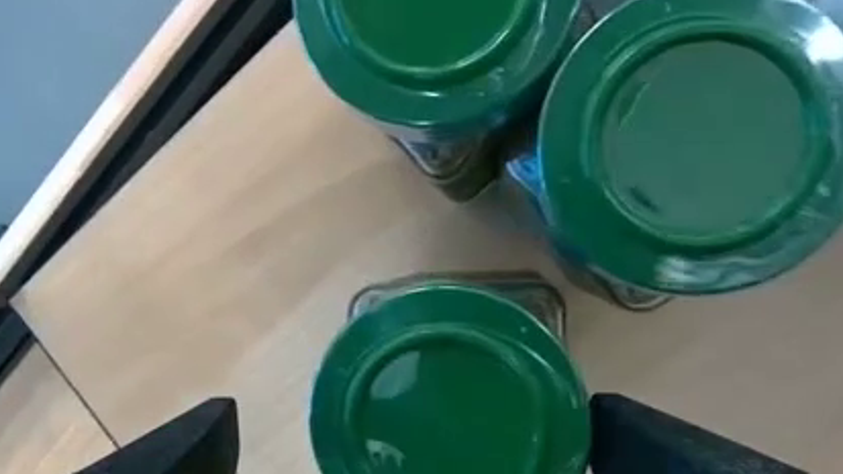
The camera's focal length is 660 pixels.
If you rotated this photo by 180 degrees, would the lid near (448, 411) be the lower of the two, compared with the green-lidded jar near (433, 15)? Answer: no
Once the picture is rotated 180 degrees, which would have the smaller top-origin y pixel value, the green-lidded jar or the lid? Answer: the lid
